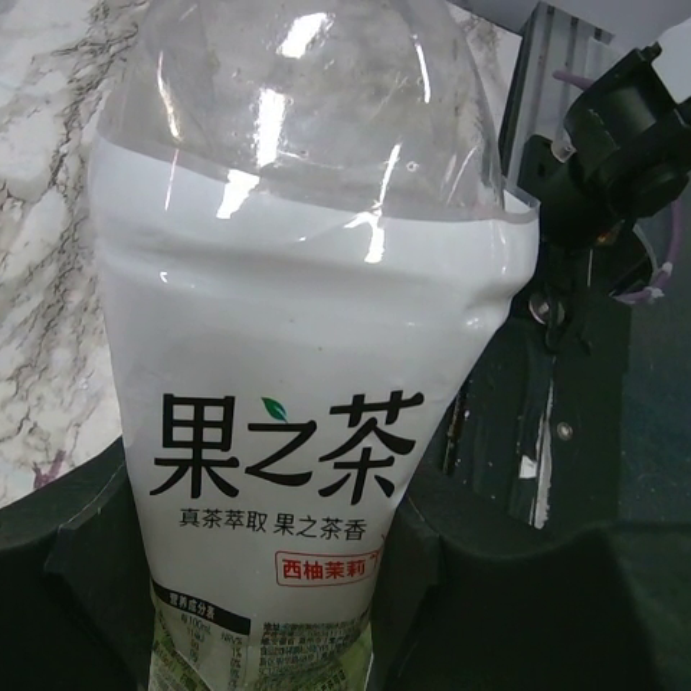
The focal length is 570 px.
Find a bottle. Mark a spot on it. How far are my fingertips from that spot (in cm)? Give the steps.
Where the fingertips would meet: pixel (267, 424), depth ≈ 14.9 cm
Bottle: pixel (318, 251), depth ≈ 7.2 cm
Ahead = object depth - fingertip depth = 7.2 - 14.9 = -7.7 cm
Right of the fingertips ≈ 1.0 cm
Down from the fingertips ≈ -3.2 cm
Distance = √(ahead² + right² + down²) = √((-7.7)² + 1.0² + (-3.2)²) = 8.4 cm
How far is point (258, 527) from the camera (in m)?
0.090
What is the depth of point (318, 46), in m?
0.079
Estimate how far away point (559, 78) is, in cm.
57.2
